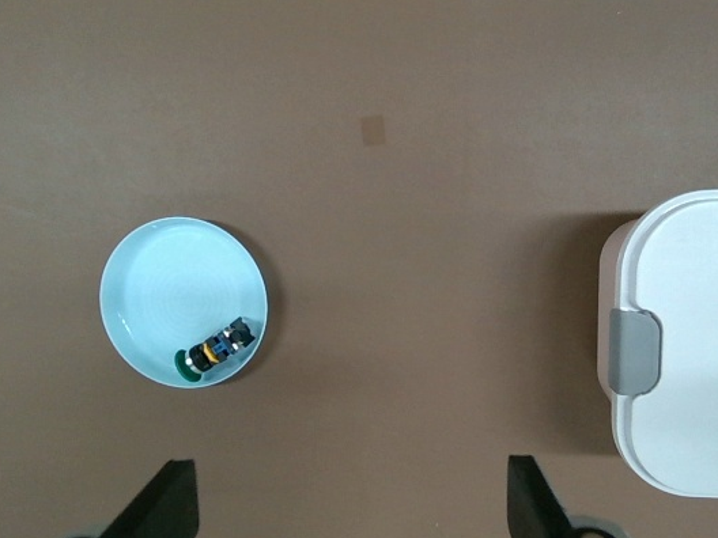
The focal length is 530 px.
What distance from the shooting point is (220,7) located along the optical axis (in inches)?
21.31

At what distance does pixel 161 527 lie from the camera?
0.129 metres

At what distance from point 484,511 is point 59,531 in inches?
19.87

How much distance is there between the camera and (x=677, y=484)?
385 mm

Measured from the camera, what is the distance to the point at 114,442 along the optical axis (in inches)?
24.46

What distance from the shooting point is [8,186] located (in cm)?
59.9

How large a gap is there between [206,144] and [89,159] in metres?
0.133

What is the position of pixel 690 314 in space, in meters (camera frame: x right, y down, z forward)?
(0.242, 0.033, 0.370)

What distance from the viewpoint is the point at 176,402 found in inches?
23.79

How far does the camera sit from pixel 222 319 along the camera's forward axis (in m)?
0.581

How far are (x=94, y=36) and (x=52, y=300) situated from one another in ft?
0.958

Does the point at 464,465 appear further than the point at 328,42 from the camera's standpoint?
Yes

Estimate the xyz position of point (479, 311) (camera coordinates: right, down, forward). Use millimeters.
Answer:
(126, 44, 543)

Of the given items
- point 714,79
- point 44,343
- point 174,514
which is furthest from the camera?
point 44,343

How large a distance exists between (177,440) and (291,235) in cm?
27.3

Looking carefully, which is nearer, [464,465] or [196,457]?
[464,465]

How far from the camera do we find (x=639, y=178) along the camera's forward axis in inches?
19.83

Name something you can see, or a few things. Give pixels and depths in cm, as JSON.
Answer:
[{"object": "light blue plate", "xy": [174, 290], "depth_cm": 58.5}]
